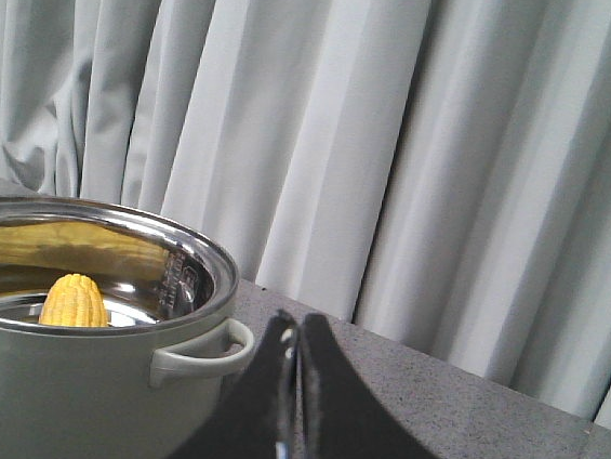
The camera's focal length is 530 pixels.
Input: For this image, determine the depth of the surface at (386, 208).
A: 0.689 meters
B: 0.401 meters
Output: A
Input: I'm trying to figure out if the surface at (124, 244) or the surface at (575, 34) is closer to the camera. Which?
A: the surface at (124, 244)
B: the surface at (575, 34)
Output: A
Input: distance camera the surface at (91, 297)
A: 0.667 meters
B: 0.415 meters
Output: B
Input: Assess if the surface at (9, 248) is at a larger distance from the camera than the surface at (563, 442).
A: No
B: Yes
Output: A
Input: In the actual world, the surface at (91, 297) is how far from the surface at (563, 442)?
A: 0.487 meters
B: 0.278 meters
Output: A
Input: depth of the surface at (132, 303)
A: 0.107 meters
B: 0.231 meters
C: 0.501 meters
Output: C
